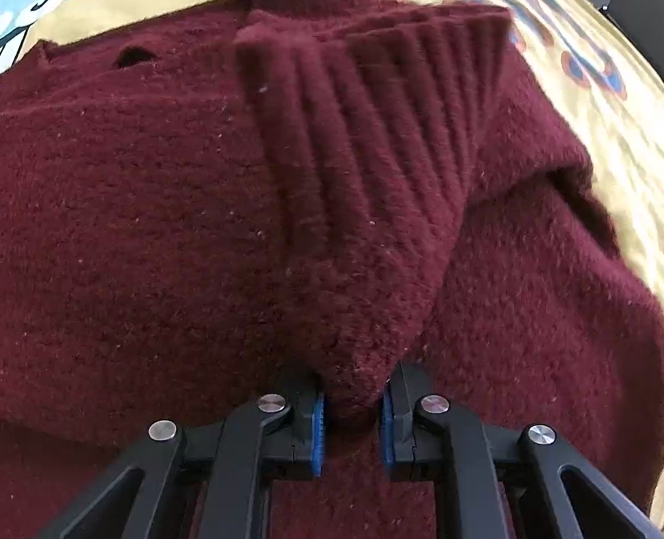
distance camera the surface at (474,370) 157 mm.
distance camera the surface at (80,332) 137 mm.
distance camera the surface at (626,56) 340 mm.
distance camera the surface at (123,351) 135 mm.
